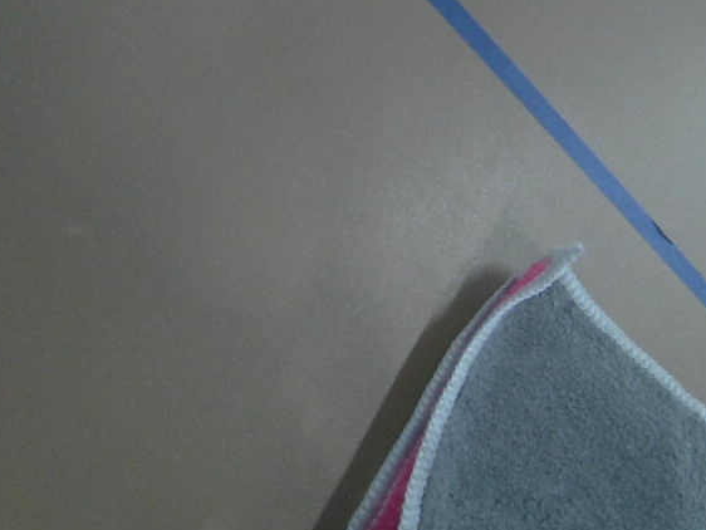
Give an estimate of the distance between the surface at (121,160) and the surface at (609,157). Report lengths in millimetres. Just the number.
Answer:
181
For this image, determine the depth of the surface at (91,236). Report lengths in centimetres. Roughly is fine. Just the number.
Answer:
14
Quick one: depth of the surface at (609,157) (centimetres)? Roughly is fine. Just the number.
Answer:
23
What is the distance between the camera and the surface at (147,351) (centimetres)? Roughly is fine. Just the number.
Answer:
15
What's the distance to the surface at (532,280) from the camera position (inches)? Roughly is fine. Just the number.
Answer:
8
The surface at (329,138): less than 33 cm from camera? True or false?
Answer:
True
